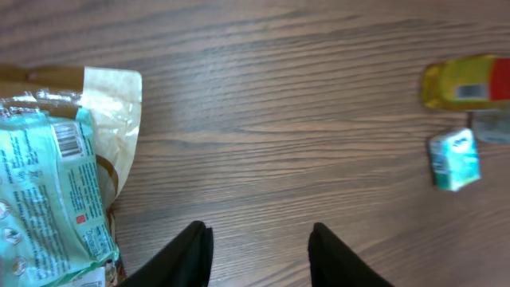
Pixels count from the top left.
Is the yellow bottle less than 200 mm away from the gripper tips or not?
no
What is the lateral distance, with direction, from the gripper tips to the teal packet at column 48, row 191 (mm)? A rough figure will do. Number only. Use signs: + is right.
-141
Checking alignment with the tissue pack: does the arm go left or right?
right
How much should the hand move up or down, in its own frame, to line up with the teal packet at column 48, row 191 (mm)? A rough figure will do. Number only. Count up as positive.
-34
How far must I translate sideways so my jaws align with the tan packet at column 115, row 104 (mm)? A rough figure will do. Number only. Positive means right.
-118
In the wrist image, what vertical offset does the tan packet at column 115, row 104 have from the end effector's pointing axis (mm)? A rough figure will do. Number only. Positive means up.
6
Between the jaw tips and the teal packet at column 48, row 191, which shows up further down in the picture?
the jaw tips
